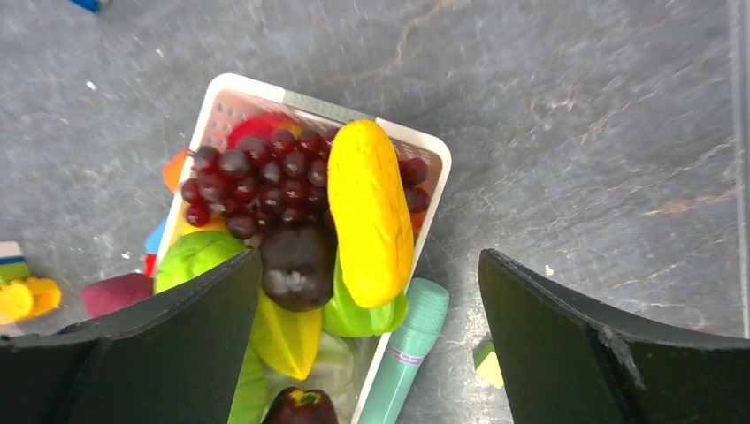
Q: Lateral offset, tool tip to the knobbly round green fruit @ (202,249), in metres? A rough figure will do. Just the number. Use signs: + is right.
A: -0.11
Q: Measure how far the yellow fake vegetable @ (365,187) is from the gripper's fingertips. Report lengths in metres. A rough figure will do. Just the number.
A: 0.09
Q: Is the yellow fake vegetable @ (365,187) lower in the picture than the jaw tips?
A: no
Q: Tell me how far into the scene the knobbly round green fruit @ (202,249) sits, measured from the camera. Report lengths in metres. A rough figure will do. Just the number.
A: 0.25
